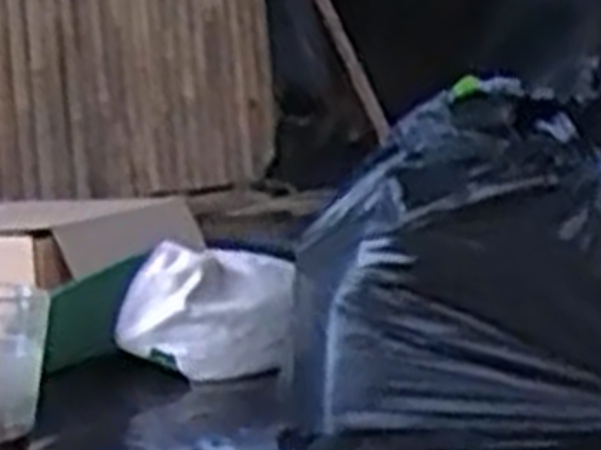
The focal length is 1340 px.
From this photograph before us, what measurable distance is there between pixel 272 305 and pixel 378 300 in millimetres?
179

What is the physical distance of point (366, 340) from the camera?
2.458ft

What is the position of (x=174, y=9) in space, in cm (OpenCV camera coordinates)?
(-21.1, -35.9, 221.0)

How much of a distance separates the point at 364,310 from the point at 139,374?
30.2 cm

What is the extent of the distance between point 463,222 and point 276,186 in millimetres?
1584

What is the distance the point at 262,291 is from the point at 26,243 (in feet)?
0.64

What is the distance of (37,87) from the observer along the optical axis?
192.6cm

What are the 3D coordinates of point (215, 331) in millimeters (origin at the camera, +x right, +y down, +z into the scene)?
(-59, 73, 922)

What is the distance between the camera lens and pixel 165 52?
7.321 ft

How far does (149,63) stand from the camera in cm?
220.0

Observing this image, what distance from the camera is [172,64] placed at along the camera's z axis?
224.6 centimetres

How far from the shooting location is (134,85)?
2151 mm

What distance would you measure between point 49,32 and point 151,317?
1.10 meters

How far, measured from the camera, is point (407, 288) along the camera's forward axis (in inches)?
28.94

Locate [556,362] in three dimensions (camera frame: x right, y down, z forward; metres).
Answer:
(0.139, 0.075, 0.744)

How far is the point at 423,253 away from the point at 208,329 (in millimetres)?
240

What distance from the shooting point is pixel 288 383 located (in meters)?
0.86

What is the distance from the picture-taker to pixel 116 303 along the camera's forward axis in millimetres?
947
